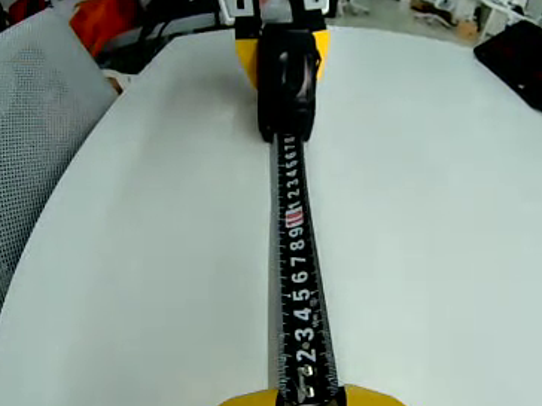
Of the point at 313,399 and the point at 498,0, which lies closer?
the point at 313,399

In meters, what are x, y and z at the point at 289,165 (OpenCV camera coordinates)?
(0.012, -0.025, 0.210)

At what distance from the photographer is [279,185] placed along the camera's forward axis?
0.659 feet

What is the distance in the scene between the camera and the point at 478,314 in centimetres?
13.8

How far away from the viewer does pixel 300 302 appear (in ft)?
0.457

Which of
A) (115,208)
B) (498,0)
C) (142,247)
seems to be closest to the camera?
(142,247)

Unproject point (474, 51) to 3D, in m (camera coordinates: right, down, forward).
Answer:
(0.374, -0.306, 0.462)

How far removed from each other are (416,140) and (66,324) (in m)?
0.293

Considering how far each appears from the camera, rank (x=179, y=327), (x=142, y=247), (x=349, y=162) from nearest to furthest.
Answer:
(x=179, y=327), (x=142, y=247), (x=349, y=162)

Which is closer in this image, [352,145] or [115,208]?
[115,208]

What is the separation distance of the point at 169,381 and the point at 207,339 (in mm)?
29

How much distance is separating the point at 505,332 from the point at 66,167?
0.384 meters

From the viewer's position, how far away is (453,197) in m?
0.201

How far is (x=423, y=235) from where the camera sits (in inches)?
7.01

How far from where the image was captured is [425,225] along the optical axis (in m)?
0.184

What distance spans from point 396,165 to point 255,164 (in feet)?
0.348

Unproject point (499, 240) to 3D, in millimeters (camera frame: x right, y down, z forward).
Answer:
(154, 22, 172)

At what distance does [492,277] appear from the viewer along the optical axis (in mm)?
153

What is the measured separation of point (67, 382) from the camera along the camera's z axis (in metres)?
0.121

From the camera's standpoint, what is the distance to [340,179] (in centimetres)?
21.4

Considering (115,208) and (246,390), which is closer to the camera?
(246,390)

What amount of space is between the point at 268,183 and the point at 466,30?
14.804 feet

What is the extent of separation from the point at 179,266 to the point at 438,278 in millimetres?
147
